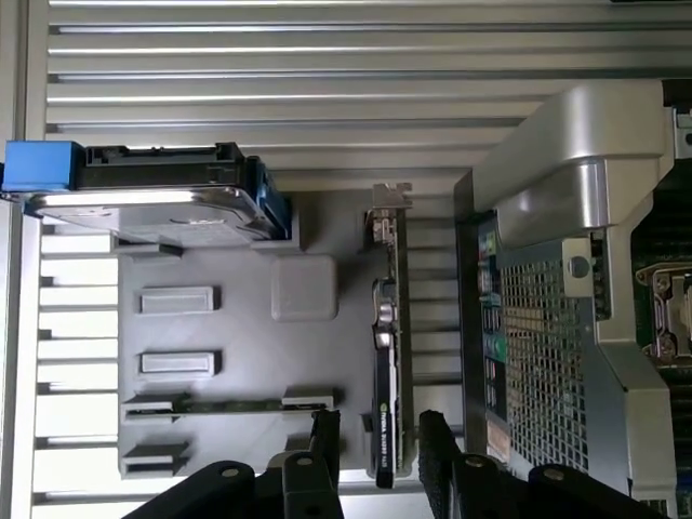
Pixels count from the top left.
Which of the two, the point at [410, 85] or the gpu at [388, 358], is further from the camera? point at [410, 85]
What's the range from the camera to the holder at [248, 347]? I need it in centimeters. 31.7
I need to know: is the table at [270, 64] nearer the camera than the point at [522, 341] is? No
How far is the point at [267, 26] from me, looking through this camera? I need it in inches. 13.5
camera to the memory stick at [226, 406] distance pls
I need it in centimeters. 30.3
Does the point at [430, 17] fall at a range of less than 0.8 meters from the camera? Yes
